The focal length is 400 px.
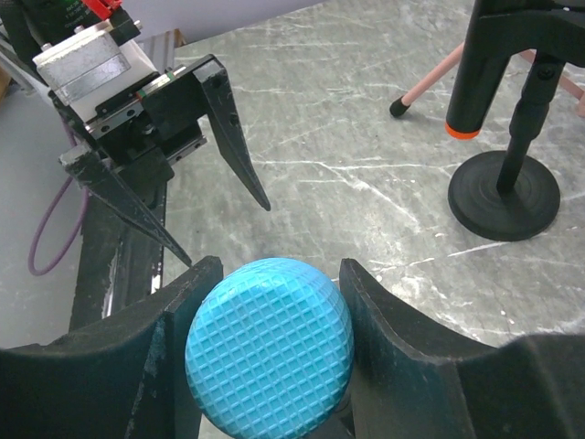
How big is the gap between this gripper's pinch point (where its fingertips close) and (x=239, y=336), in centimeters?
5.5

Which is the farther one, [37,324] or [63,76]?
[37,324]

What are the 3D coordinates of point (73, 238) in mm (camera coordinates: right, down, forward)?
(-305, 26, 552)

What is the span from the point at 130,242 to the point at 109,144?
267mm

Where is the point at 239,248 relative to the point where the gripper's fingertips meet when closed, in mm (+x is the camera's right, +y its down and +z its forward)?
(-60, 17, 335)

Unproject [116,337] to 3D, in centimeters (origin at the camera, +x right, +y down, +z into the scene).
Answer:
(-3.3, 2.2, 7.4)

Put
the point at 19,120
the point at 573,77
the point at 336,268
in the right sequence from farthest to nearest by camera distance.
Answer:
the point at 19,120
the point at 573,77
the point at 336,268

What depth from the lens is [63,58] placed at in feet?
0.662

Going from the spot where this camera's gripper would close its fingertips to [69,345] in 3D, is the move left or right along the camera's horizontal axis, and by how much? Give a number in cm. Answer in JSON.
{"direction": "left", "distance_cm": 3.4}

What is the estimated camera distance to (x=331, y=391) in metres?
0.096

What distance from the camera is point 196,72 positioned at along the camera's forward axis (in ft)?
0.885

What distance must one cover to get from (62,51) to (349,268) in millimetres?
186

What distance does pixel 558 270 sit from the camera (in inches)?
15.10

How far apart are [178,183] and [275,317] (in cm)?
49.4

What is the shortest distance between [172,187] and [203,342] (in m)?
0.492

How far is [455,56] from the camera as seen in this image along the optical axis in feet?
1.362

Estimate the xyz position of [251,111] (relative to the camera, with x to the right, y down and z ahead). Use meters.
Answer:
(-0.061, -0.162, 0.595)

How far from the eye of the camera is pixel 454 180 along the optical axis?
1.458 feet

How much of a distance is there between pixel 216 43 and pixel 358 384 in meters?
0.712

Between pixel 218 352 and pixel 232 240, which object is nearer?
pixel 218 352

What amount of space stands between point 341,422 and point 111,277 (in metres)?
0.329

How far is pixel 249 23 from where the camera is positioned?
74.0cm

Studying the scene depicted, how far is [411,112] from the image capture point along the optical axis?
52.1 centimetres

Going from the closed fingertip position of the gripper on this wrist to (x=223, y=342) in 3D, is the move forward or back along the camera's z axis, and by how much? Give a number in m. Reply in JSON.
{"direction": "back", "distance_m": 0.053}

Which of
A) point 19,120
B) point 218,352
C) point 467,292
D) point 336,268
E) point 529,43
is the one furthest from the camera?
point 19,120

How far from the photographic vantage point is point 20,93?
2.519ft

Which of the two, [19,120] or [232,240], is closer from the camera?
[232,240]
